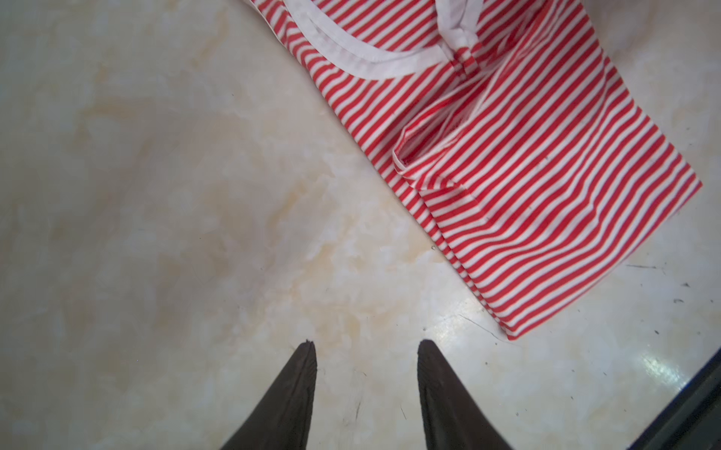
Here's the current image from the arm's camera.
Q: how far the striped cloth seen at x=481, y=102 from gripper fingers
A: about 19.7 cm
